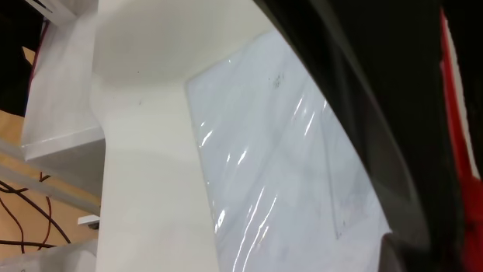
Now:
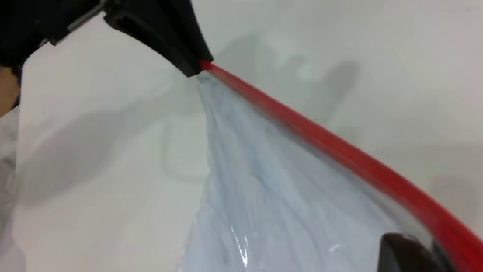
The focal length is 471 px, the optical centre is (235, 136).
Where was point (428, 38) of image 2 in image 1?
out of view
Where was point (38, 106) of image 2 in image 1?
out of view
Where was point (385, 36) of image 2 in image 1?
out of view
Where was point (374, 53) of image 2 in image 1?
out of view
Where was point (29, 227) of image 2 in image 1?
[123, 100]
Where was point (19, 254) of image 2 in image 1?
[108, 132]
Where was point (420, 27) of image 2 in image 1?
out of view
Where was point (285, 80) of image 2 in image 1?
out of view
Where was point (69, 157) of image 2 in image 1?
[181, 20]
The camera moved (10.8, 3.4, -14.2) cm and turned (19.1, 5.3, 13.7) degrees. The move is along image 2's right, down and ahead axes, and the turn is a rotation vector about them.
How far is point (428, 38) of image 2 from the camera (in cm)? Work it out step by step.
Match in image 1: out of view, so can't triangulate
Estimated depth ≈ 41.0 cm
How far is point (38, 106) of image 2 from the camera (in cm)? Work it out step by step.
Match in image 1: out of view, so can't triangulate
Estimated depth ≈ 70.6 cm
